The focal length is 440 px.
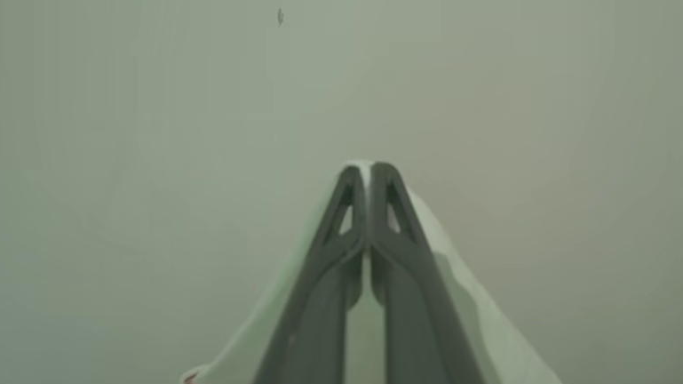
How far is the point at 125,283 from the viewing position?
0.316 m

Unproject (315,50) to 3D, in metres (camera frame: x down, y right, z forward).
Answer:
(-0.102, -0.018, 0.304)

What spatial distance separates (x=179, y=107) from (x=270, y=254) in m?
0.127

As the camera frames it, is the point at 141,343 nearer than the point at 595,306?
Yes

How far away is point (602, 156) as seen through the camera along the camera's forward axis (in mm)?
391

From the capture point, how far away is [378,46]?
314 mm

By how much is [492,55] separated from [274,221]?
0.217 metres

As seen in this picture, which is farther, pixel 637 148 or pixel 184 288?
pixel 637 148

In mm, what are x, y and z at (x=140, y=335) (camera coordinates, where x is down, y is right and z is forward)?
(106, -149, 330)

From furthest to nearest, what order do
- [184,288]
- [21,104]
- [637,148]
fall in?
[637,148], [184,288], [21,104]

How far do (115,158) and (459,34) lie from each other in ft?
0.871

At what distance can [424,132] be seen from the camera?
340mm

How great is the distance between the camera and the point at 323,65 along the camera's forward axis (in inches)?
12.15

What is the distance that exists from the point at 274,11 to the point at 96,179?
165 millimetres

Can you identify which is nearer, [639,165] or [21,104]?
[21,104]

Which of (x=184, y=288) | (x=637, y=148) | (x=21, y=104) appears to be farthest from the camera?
(x=637, y=148)

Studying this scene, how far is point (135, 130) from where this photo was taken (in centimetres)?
29.1

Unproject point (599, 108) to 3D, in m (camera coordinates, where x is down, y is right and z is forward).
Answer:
(-0.076, 0.235, 0.375)

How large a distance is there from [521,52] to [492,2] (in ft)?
0.159

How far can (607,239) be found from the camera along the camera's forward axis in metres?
0.420

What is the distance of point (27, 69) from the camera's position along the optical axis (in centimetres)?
26.6

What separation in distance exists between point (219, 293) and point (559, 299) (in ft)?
1.061

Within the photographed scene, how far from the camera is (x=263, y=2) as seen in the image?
0.945 feet
